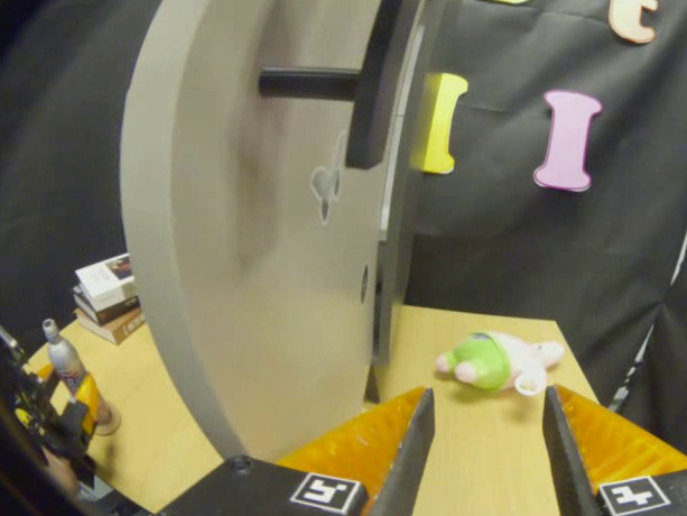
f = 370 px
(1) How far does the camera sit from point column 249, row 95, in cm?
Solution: 8.4 cm
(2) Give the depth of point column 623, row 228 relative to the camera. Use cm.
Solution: 78.5 cm
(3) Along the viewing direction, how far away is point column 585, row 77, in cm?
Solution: 70.2 cm
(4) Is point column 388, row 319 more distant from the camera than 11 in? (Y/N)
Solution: Y
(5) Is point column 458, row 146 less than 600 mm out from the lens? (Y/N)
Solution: N
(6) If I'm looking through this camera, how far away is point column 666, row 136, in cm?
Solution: 64.9 cm
